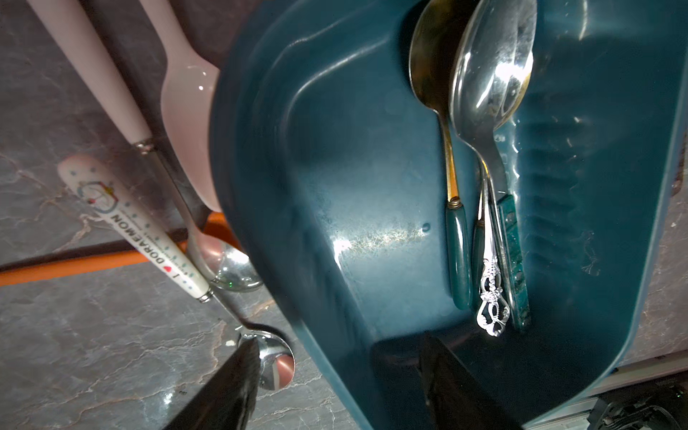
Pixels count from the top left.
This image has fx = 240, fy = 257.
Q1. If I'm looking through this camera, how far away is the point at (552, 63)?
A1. 12.1 centimeters

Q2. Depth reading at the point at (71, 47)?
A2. 9.2 centimeters

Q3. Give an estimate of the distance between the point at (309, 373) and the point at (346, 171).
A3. 15.8 centimeters

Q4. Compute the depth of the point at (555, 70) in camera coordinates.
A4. 12.2 centimeters

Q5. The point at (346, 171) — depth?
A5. 13.7 centimeters

